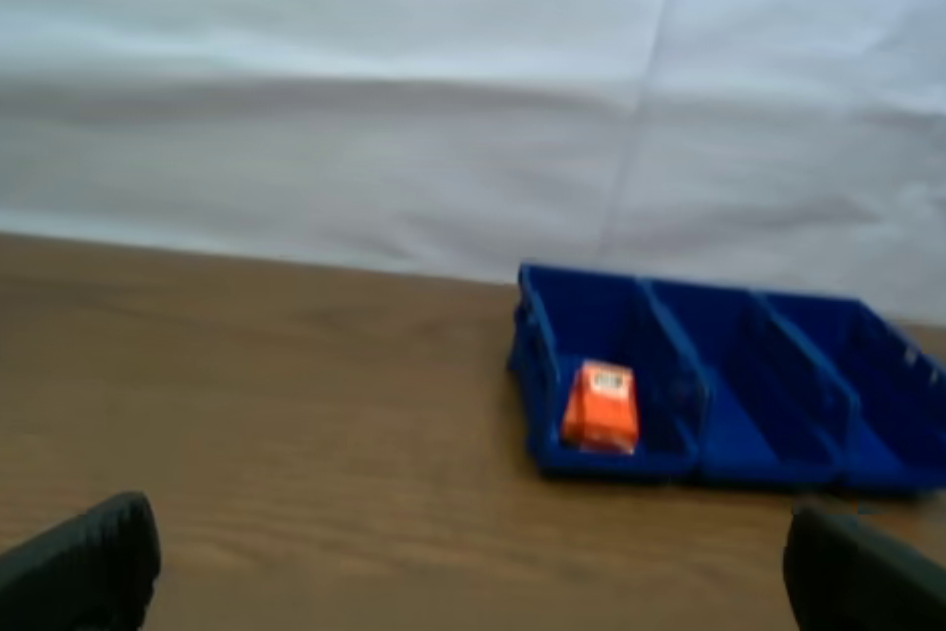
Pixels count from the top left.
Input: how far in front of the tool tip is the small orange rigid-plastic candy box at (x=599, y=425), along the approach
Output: Roughly 10.2 in.
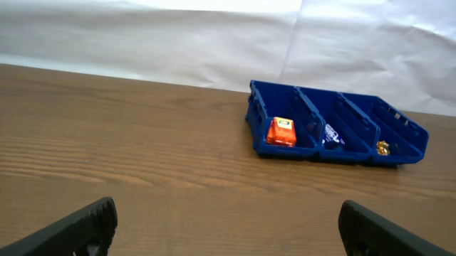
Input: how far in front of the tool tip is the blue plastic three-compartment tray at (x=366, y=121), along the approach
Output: Roughly 11.9 in.
